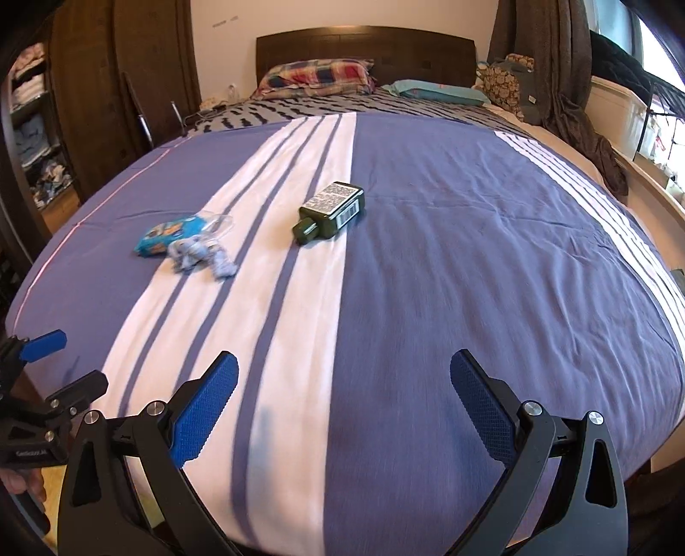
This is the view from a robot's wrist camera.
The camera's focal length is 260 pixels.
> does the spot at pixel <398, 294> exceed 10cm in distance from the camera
Yes.
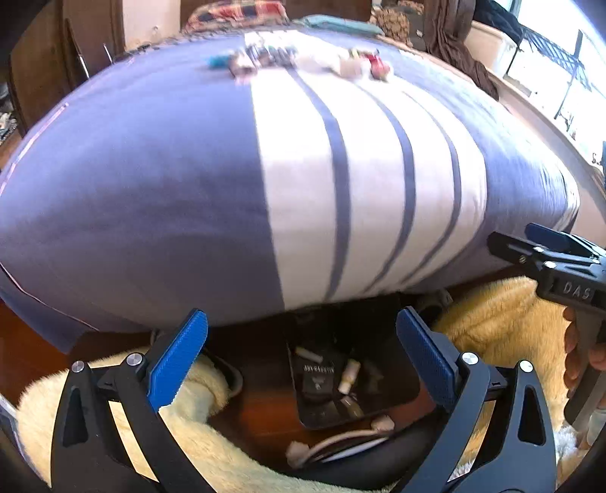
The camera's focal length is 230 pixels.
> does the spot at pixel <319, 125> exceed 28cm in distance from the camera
No.
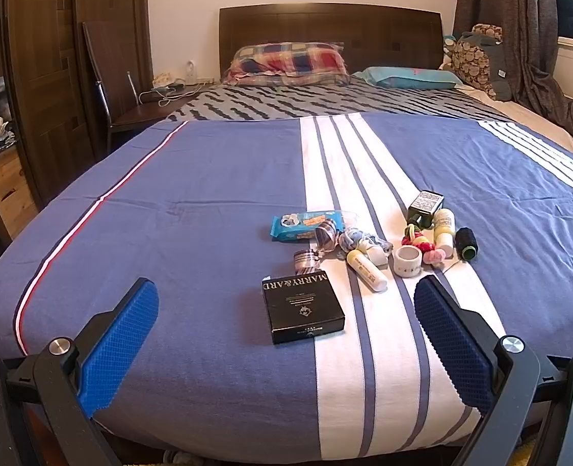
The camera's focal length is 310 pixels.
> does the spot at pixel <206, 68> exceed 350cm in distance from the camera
No.
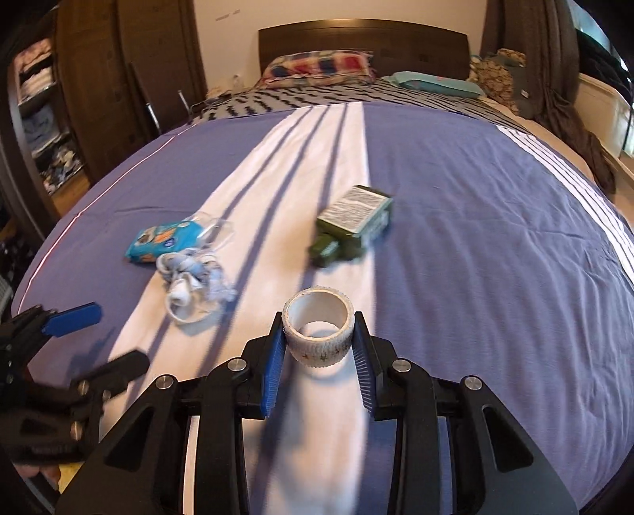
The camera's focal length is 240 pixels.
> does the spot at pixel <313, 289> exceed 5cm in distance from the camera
Yes.
